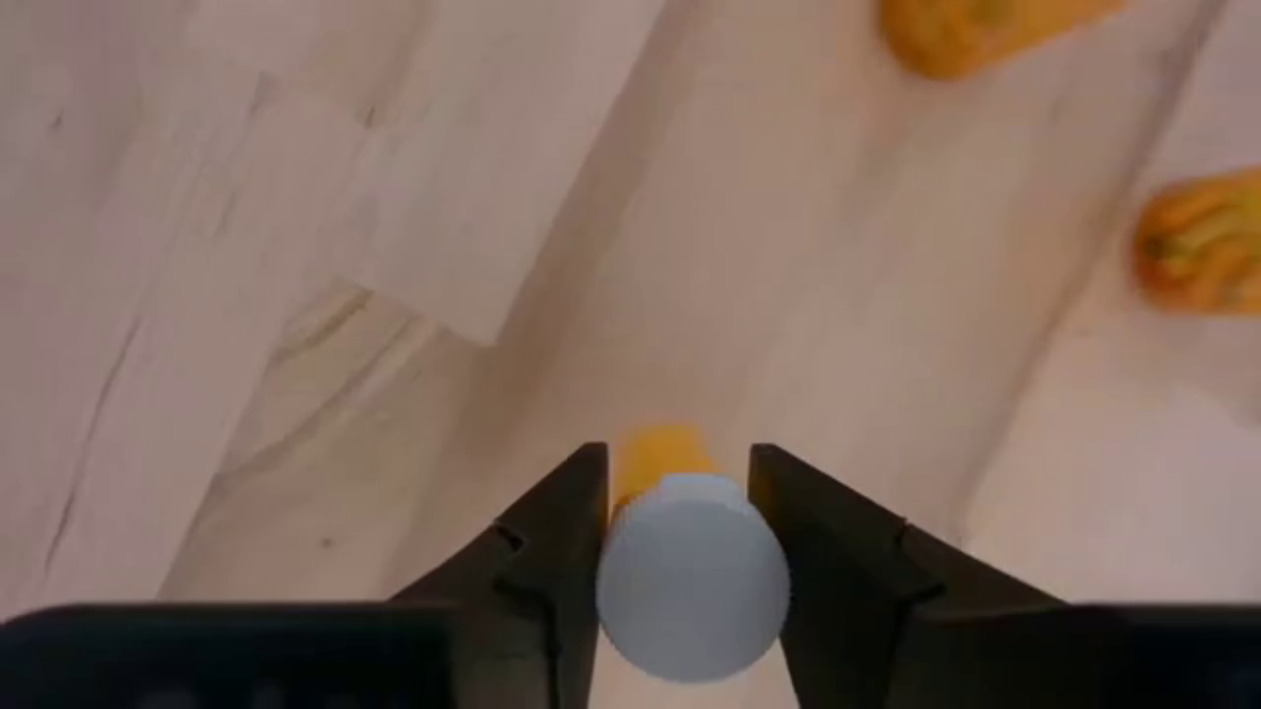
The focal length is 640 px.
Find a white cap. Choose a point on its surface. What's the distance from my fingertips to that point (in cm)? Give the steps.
Where the fingertips would meet: at (689, 469), depth ~ 10.9 cm
White cap: at (694, 564), depth ~ 8.0 cm
Forward = object depth - fingertip depth = 8.0 - 10.9 = -2.9 cm
Right of the fingertips ~ -0.2 cm
Down from the fingertips ~ 0.7 cm
Distance = sqrt(forward**2 + right**2 + down**2) = sqrt((-2.9)**2 + (-0.2)**2 + 0.7**2) = 3.0 cm
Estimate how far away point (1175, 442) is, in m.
0.189
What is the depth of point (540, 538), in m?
0.070
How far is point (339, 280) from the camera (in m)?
0.152
